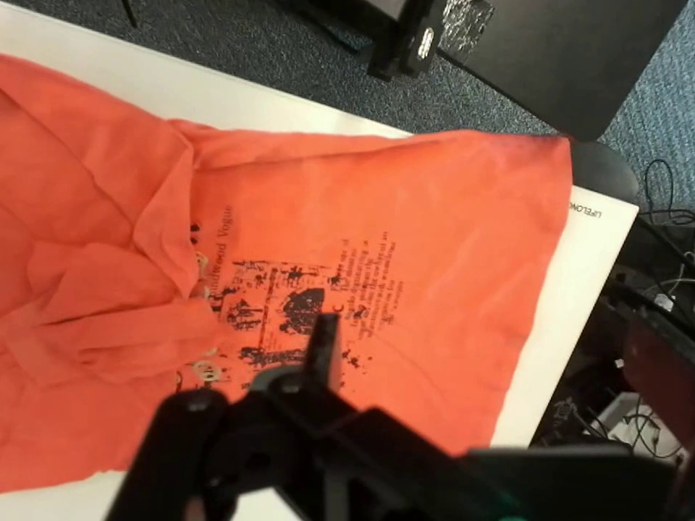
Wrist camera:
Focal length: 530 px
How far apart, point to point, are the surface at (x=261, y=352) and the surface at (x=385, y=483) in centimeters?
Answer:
45.7 cm
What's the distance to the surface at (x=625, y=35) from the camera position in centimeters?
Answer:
42.7 cm
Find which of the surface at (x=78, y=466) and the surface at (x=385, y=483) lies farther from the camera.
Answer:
The surface at (x=78, y=466)
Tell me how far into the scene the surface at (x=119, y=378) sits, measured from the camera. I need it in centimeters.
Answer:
48.8 cm
